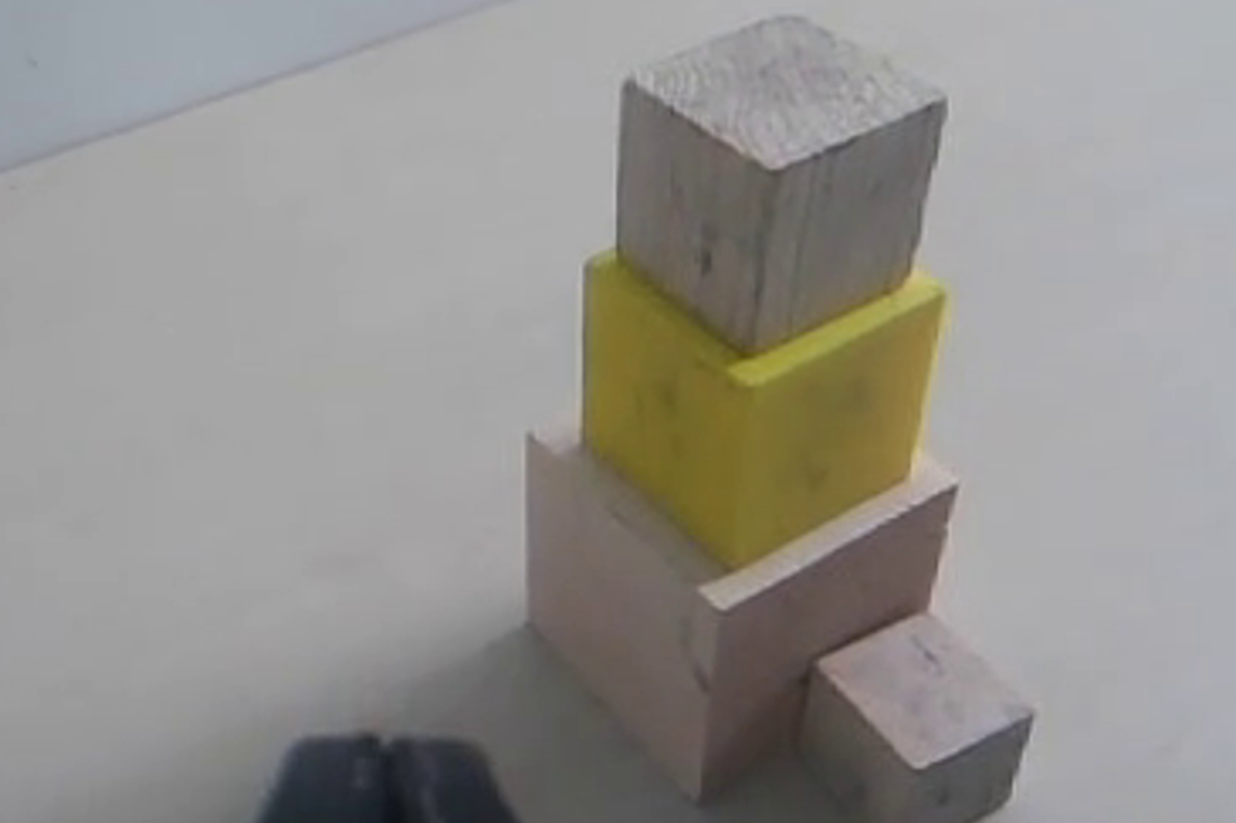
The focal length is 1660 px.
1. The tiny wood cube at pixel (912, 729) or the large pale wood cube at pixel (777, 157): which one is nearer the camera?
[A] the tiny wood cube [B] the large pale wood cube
[B]
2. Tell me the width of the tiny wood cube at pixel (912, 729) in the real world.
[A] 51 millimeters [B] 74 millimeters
[A]
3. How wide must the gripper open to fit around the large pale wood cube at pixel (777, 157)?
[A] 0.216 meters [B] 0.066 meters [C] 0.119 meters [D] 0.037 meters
[B]
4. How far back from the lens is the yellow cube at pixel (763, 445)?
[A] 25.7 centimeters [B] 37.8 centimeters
[B]
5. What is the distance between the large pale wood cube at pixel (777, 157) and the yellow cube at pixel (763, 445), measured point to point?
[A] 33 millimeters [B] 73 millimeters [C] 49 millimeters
[B]
